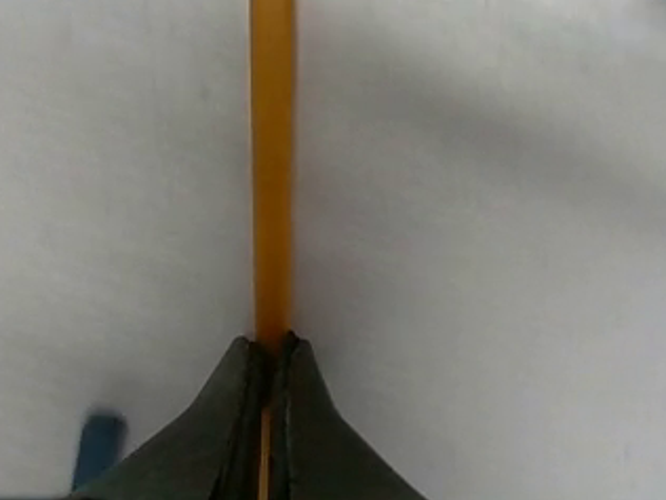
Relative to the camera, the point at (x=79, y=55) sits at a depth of 135 mm.
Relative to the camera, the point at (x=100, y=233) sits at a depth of 143 mm.
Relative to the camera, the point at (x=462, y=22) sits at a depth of 134 mm.
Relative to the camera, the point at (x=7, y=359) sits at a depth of 150 mm.
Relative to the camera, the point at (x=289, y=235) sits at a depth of 144 mm.
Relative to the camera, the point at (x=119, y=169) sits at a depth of 140 mm.
